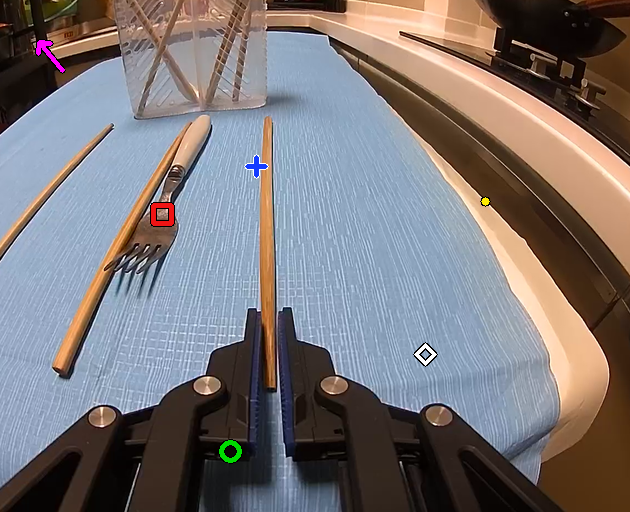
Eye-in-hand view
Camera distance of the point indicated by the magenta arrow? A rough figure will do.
around 59 centimetres
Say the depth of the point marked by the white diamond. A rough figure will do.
around 13 centimetres
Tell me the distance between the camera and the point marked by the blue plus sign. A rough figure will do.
around 23 centimetres
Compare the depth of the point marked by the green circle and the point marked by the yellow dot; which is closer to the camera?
the point marked by the green circle
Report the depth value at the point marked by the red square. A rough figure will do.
around 18 centimetres
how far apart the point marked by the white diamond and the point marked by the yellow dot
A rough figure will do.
around 17 centimetres
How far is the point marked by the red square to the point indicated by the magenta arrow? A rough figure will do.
around 101 centimetres
